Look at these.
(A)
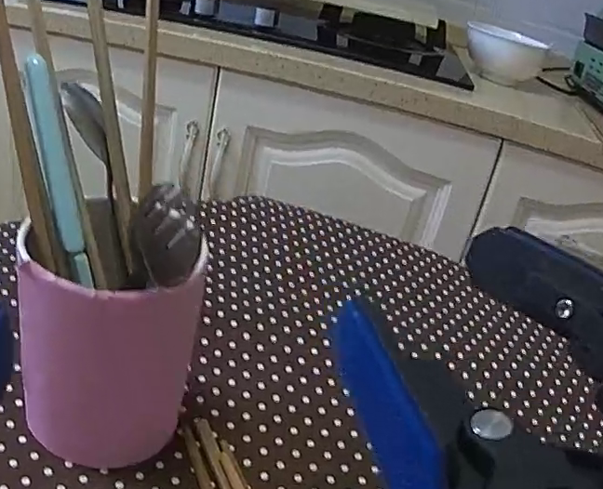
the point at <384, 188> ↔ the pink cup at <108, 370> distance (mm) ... 660
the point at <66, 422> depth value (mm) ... 237
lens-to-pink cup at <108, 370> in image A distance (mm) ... 220
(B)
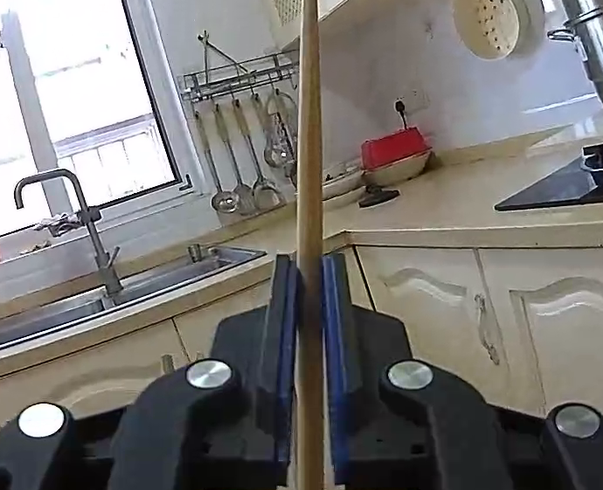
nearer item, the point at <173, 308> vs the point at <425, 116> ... point at <173, 308>
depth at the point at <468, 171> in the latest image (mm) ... 1506
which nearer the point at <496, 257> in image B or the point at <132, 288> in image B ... point at <496, 257> in image B
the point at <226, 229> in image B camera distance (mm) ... 1743
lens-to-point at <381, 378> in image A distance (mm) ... 105
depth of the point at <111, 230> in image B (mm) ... 1556
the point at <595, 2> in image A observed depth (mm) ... 1173
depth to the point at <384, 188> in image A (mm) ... 835
